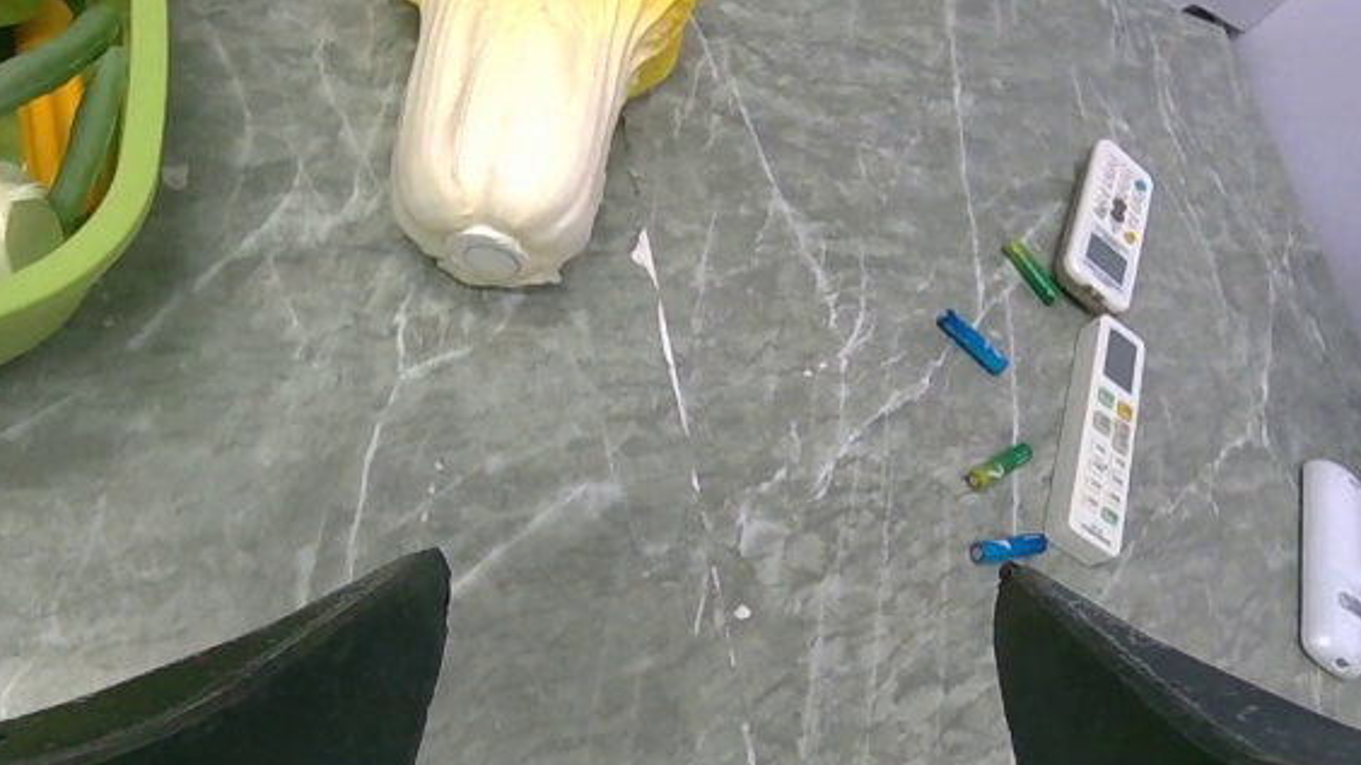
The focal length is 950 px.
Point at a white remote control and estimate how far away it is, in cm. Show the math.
Pixel: (1087, 510)
Edges: (1062, 434), (1131, 446)
Size in the image = √((1131 - 1062)² + (446 - 434)²) = 70 px
Real size ≈ 3.8 cm
Depth = focal length · real size / size in the image = 950 · 3.8 / 70 = 51.6 cm
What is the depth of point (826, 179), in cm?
49.0
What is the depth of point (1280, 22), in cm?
81.2
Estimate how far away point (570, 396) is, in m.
0.373
